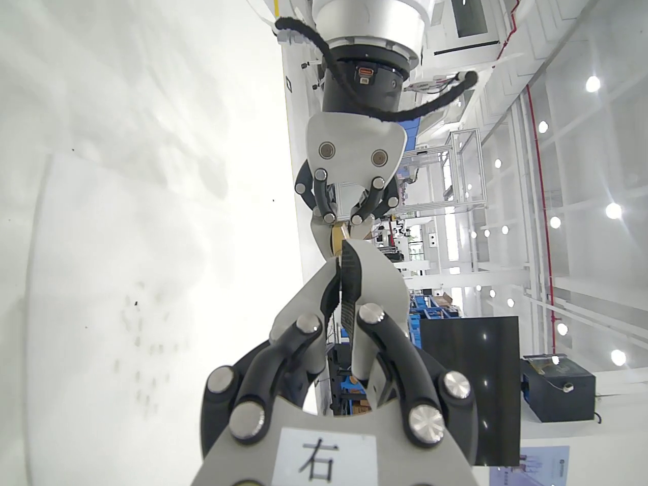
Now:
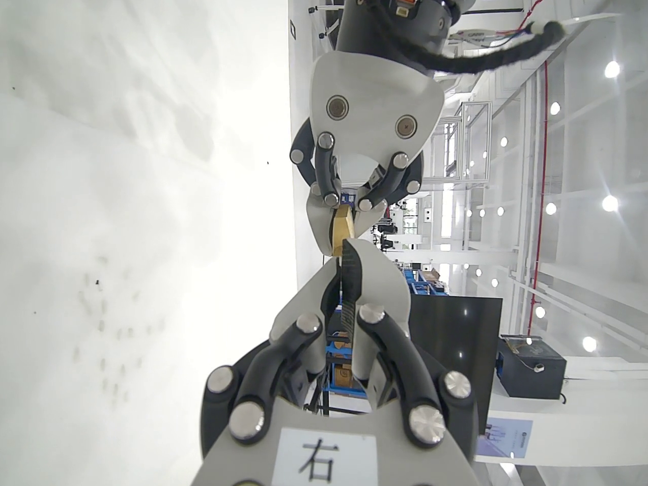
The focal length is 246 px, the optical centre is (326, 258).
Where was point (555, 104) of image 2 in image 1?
[542, 123]
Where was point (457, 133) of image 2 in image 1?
[450, 159]
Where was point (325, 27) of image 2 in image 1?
[317, 79]
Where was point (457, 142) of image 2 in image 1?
[451, 168]
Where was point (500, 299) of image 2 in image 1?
[515, 317]
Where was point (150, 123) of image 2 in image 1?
[178, 172]
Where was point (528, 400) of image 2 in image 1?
[562, 423]
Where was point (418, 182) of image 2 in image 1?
[397, 198]
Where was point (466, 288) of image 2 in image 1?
[482, 311]
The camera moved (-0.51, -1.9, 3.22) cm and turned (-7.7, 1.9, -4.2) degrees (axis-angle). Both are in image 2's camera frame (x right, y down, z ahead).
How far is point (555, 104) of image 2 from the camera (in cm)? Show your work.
Match in image 1: (542, 123)
Lens distortion: too large to triangulate
Depth ~ 413.0 cm
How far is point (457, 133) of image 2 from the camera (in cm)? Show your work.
Match in image 1: (450, 159)
Lens distortion: small
Corrected for the turn = (450, 159) rotated by (7.7, -1.9, 4.2) degrees = (456, 130)
Shift in y = 130 - 133 = -3 px, too small to triangulate
Depth ~ 289.0 cm
